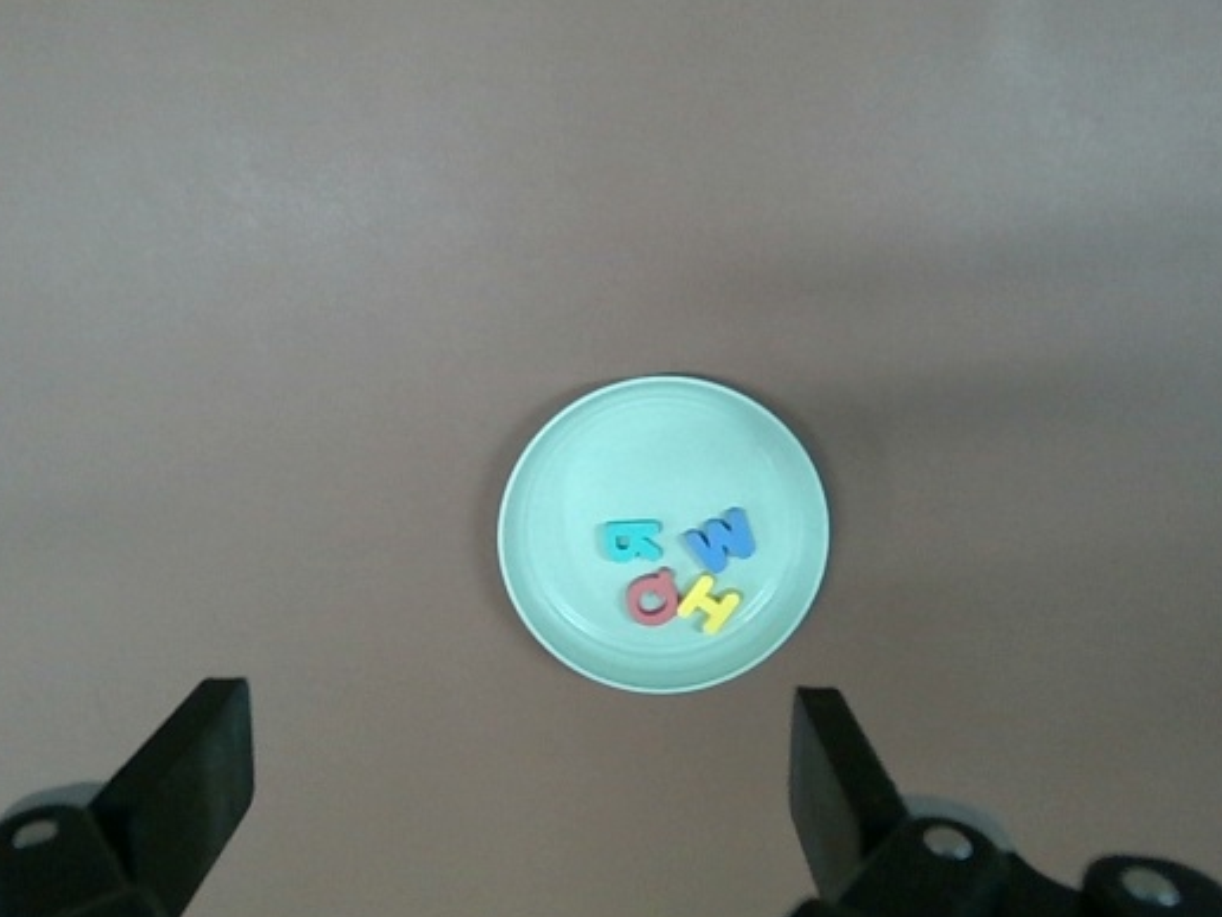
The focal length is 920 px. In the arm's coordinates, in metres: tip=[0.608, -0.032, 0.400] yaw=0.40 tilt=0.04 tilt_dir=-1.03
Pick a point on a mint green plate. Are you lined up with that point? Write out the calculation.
Mint green plate: pixel (664, 449)
Spot straight below the gripper: (560, 410)
Gap right in the picture: about 0.063 m
Gap up in the picture: about -0.029 m
Picture right, in the arm's axes = (cos(yaw), sin(yaw)) = (cos(0.40), sin(0.40)) = (0.921, 0.389)
Picture up, in the arm's axes = (-sin(yaw), cos(yaw)) = (-0.389, 0.921)
Move = gap right * picture right + gap up * picture up = 0.063 * (0.921, 0.389) + (-0.029) * (-0.389, 0.921) = (0.069, -0.002) m
Goal = tip + move = (0.608, -0.032) + (0.069, -0.002) = (0.677, -0.034) m
Length of the move = sqrt(0.069^2 + (-0.002)^2) = 0.069 m
Lined up (within 0.02 m)? 0.069 >= 0.02, so no
